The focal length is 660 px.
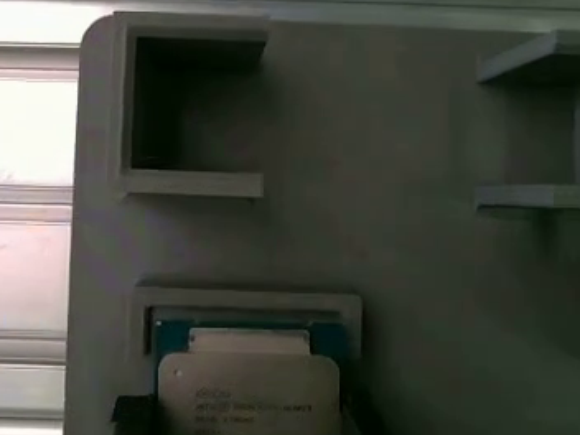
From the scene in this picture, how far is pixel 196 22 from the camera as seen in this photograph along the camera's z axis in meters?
0.136

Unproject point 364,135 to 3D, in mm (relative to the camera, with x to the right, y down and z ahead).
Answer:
(20, -22, 179)

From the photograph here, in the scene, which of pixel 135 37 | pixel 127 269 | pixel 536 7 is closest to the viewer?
pixel 135 37

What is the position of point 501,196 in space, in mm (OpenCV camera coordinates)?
(52, -5, 169)

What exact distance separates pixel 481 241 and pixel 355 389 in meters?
0.055

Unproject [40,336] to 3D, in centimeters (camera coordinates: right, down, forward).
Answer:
(-6.9, 3.3, 17.7)

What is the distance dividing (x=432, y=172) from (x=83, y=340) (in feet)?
0.340

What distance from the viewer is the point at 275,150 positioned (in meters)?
0.176

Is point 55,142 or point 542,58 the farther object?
point 55,142

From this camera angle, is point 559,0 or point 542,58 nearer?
point 542,58

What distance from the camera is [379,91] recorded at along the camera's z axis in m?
0.179

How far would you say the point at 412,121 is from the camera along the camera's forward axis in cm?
18.1

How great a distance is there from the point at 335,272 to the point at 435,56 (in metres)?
0.065

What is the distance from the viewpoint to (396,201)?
0.593 feet

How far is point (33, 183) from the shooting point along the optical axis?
17.4 cm

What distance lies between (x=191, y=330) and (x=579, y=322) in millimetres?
106

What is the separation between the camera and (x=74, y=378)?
17.1 cm

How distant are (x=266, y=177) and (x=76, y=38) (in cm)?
6.6

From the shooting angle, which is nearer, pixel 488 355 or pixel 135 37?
pixel 135 37

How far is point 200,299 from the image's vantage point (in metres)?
0.165

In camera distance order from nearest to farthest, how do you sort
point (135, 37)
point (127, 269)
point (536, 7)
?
point (135, 37) → point (127, 269) → point (536, 7)

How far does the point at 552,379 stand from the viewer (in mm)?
189

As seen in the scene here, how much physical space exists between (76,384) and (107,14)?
0.099m
